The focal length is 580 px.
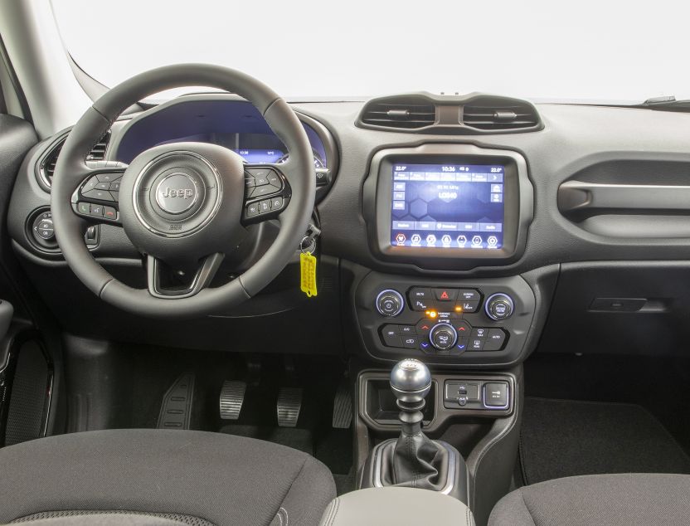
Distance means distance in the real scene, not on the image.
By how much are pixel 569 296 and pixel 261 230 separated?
0.77 meters

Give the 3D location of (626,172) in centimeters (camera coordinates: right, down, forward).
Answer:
(64, -21, 133)

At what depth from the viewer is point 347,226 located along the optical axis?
1.34m

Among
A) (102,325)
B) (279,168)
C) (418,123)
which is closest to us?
(279,168)

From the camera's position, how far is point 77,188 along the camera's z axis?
1071mm

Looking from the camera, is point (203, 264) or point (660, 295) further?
point (660, 295)

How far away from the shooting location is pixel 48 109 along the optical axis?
5.22 feet

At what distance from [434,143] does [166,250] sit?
639 mm

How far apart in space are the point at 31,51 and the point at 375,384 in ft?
4.11

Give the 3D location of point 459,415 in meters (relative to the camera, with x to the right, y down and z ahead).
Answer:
(0.28, 0.37, 1.43)

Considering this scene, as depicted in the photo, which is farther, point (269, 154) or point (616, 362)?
point (616, 362)

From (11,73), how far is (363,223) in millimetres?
1050

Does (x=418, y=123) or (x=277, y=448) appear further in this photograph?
(x=418, y=123)

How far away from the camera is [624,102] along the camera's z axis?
1.60 meters

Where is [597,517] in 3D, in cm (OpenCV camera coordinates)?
(38, 39, 89)

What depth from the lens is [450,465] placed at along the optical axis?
1.19 m

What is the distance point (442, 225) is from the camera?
1.31m

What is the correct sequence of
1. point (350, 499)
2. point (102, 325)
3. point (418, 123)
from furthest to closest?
1. point (102, 325)
2. point (418, 123)
3. point (350, 499)

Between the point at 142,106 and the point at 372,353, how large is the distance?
939 millimetres

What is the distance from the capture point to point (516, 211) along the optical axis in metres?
1.28

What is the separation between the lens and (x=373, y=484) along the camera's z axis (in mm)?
1204

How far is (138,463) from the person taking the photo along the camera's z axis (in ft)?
3.33

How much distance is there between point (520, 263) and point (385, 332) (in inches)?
14.1
